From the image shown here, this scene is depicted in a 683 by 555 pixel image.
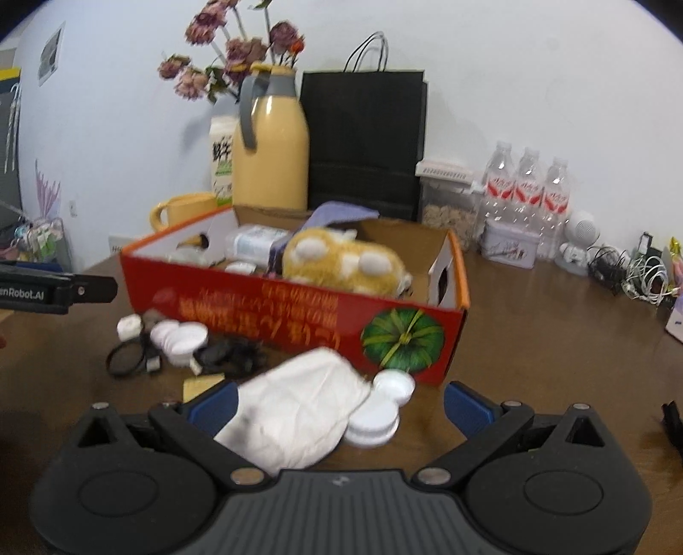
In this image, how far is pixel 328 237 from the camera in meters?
0.248

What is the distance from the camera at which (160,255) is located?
319 mm

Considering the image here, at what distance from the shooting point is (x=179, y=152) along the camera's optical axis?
0.796m

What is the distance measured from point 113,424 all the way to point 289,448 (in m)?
0.110

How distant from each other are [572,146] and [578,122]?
60 mm

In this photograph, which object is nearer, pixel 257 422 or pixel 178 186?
pixel 257 422

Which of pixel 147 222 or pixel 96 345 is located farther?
pixel 147 222

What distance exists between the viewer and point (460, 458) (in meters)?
0.063

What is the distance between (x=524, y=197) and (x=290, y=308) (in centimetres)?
54.0

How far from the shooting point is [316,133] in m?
0.564

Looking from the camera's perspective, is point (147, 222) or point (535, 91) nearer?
point (535, 91)

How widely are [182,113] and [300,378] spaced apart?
0.937 meters

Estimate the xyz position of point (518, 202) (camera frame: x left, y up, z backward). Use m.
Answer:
(-0.351, 0.210, -0.535)

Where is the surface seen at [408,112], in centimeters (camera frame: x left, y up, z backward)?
(-11.8, 34.5, -47.4)

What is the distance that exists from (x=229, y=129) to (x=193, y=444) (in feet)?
2.181

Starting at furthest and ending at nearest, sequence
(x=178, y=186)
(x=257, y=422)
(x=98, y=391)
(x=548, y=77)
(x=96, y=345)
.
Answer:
(x=178, y=186) → (x=548, y=77) → (x=96, y=345) → (x=98, y=391) → (x=257, y=422)

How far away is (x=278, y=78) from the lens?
0.422 meters

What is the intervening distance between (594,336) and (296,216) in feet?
1.456

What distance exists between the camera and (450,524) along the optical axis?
0.136 feet

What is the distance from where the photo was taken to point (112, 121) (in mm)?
819

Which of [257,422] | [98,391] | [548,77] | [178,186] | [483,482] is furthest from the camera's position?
[178,186]

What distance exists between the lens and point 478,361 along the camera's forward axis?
0.877 ft

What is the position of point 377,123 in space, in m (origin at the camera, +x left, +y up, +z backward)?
(-0.067, 0.340, -0.510)
